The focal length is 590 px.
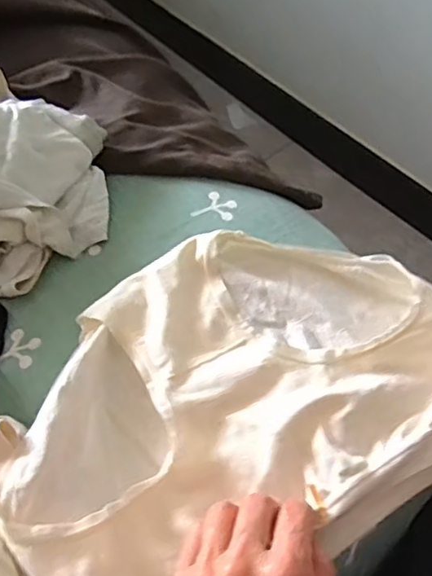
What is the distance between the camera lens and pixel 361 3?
1.120m

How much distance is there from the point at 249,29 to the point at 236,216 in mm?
1005

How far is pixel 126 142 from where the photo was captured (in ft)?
1.655

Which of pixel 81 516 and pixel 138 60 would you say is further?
pixel 138 60

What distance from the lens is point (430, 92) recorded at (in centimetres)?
107.7

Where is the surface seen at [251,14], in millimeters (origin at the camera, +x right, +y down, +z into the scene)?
(77, -583, 1319)

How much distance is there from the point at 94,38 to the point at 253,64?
0.801 metres

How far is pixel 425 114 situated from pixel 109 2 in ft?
3.278

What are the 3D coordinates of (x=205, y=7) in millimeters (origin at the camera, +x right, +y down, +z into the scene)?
(-22, -632, 1402)

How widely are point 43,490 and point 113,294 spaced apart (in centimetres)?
14.2

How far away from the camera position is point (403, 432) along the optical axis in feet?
1.268

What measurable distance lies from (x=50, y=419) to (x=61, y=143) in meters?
0.220

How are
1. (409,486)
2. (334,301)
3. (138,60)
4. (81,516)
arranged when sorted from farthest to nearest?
(138,60), (334,301), (409,486), (81,516)

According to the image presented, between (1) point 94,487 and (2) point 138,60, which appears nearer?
(1) point 94,487

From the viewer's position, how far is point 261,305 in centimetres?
43.2

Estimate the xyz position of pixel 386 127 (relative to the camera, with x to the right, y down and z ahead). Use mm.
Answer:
(334, -312, 1176)

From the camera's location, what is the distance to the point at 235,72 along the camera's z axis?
4.721ft

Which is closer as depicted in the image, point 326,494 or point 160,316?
point 326,494

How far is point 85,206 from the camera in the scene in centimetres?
46.2

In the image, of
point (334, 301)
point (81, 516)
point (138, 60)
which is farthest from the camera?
point (138, 60)

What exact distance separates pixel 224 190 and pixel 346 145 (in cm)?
84.4

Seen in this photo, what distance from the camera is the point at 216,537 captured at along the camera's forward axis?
0.306 m

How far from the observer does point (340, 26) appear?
118.0 centimetres
